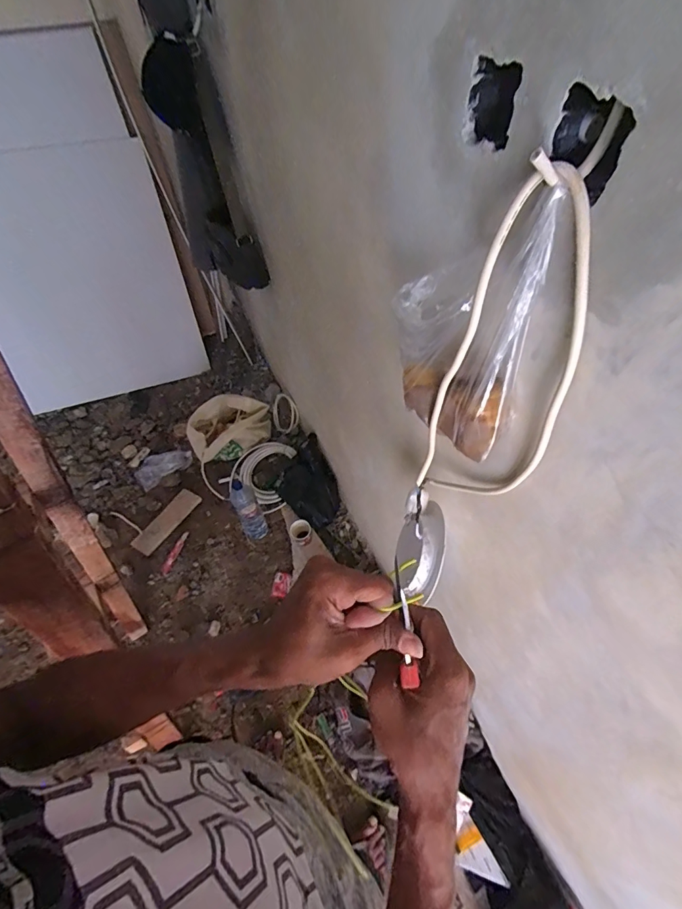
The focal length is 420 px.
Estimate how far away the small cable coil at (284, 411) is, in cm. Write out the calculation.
Endpoints: (281, 392), (287, 435)
True span ≈ 19.3 cm
Apparent span = √((287 - 281)² + (435 - 392)²) = 43 px
Distance = focal length × true span / apparent span = 420 × 19.3 / 43 = 188.5 cm
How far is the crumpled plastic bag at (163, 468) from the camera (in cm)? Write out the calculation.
Endpoints: (136, 480), (191, 451)
True span ≈ 26.6 cm
Apparent span = √((191 - 136)² + (480 - 451)²) = 62 px
Distance = focal length × true span / apparent span = 420 × 26.6 / 62 = 180.2 cm
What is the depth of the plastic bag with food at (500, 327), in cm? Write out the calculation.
Endpoints: (546, 188), (475, 462)
True span ≈ 29.8 cm
Apparent span = √((546 - 475)² + (462 - 188)²) = 283 px
Distance = focal length × true span / apparent span = 420 × 29.8 / 283 = 44.2 cm
